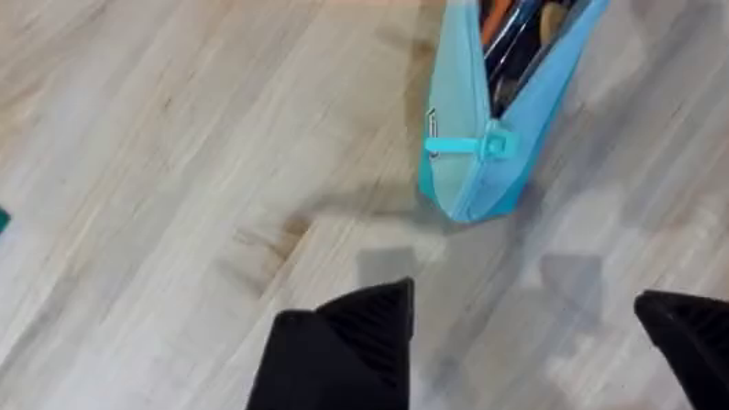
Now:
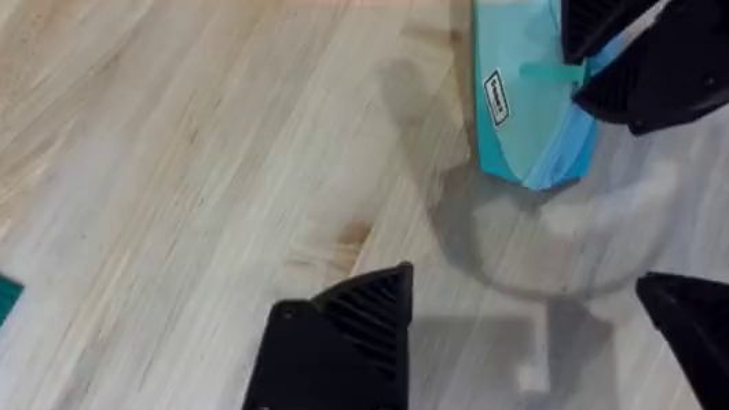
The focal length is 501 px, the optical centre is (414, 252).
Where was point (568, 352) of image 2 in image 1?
[457, 361]
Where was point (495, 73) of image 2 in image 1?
[434, 111]
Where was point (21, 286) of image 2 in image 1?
[8, 217]
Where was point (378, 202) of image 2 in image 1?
[323, 199]
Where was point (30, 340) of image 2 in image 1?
[15, 264]
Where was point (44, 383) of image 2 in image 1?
[25, 301]
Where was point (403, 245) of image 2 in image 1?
[338, 243]
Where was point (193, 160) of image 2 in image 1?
[164, 127]
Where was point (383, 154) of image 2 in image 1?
[335, 154]
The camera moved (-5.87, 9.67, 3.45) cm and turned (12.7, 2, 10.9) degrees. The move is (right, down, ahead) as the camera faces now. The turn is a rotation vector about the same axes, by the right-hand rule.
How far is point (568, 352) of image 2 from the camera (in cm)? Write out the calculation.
In image 1: (457, 361)
Lens distortion: small
Without the rotation = (457, 361) rotated by (-12.7, -2, -10.9) degrees = (474, 475)
Shift in y = 475 − 352 = 123 px
Pixels from centre = 475 − 252 = 223 px
Depth = (focal length × move down − pixels from centre × move ahead) / shift = (501 × 9.67 − 223 × 3.45) / 123 = (4844.67 − 769.35) / 123 = 4075.32 / 123 = 33.1 cm
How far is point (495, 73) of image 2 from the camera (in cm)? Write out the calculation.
In image 1: (434, 111)
Lens distortion: small
Without the rotation = (434, 111) rotated by (-12.7, -2, -10.9) degrees = (400, 225)
Shift in y = 225 − 73 = 152 px
Pixels from centre = 225 − 252 = -27 px
Depth = (focal length × move down − pixels from centre × move ahead) / shift = (501 × 9.67 − (-27) × 3.45) / 152 = (4844.67 − (-93.15)) / 152 = 4937.82 / 152 = 32.5 cm
